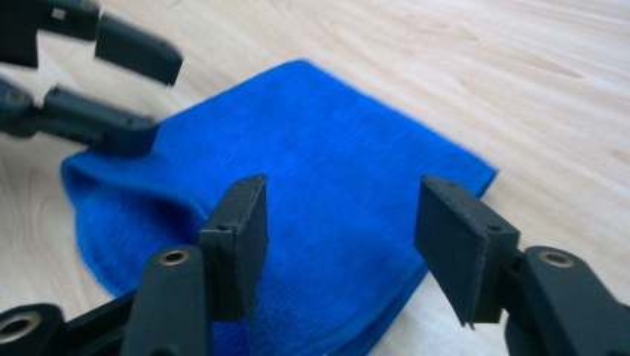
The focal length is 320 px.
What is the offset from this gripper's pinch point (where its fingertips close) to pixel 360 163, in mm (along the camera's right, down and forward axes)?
(13, -13, 40)

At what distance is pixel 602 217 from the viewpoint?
152 millimetres

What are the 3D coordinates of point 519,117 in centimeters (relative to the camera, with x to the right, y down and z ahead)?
(12.3, -3.6, 19.2)

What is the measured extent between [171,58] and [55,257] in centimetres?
11.9

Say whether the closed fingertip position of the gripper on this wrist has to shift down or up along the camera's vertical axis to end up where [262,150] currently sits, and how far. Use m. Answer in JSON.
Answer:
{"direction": "up", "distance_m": 0.021}

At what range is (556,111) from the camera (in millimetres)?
192

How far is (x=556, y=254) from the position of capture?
2.46 inches

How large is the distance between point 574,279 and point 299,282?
75 millimetres

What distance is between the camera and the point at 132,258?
5.27 inches

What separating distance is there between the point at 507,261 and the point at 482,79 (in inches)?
7.19

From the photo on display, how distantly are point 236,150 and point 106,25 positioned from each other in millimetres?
90

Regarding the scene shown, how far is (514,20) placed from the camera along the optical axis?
250mm

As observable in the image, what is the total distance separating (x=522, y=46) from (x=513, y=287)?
0.232 metres

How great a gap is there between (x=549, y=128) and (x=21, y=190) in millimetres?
312

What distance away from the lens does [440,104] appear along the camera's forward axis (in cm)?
20.3

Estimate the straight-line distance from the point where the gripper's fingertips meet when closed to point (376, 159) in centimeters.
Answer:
4.8

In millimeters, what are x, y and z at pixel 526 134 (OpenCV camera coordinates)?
(122, -25, 184)

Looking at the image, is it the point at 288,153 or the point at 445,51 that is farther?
the point at 445,51

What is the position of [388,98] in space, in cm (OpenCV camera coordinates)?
(4.8, -5.2, 21.0)

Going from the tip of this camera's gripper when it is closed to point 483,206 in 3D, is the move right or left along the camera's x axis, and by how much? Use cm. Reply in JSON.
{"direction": "right", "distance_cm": 3.2}

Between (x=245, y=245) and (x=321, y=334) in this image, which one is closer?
(x=245, y=245)

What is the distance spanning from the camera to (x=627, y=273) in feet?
0.448

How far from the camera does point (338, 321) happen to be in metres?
0.097

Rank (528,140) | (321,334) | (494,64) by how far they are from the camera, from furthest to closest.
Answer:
(494,64) > (528,140) > (321,334)

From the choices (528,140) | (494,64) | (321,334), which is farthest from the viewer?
(494,64)

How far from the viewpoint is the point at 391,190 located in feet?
0.453

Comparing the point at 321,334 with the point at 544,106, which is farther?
the point at 544,106
